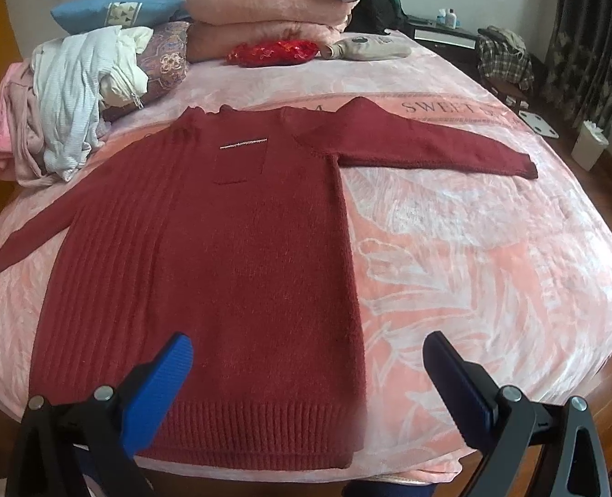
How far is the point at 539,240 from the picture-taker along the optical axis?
0.996 ft

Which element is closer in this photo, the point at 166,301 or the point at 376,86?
the point at 166,301

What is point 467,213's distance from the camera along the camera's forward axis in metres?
0.337

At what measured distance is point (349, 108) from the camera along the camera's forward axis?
0.438 m

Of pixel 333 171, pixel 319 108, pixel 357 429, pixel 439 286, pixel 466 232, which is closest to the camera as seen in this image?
pixel 357 429

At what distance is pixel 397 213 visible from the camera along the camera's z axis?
1.119ft

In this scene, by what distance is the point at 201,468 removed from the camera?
0.685 feet

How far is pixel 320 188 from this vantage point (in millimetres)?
361

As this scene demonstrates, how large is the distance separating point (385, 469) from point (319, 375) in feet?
0.403

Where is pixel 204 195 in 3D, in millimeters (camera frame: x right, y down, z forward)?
(-145, -76, 381)

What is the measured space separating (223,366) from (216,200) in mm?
225

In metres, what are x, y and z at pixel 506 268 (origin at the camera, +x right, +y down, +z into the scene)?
(0.247, 0.023, 0.283)

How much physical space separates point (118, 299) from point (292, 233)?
23.9 centimetres

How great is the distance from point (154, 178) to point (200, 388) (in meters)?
0.350

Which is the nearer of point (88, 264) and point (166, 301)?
point (166, 301)

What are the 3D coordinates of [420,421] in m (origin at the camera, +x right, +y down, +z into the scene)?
(0.104, 0.157, 0.206)

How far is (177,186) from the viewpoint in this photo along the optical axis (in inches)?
15.74

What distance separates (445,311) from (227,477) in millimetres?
287

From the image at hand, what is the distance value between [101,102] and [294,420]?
0.793 metres

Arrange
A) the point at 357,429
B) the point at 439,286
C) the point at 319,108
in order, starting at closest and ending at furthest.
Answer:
1. the point at 357,429
2. the point at 439,286
3. the point at 319,108

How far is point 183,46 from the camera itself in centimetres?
58.9

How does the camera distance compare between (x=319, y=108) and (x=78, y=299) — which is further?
(x=319, y=108)

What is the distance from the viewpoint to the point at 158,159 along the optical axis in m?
0.448
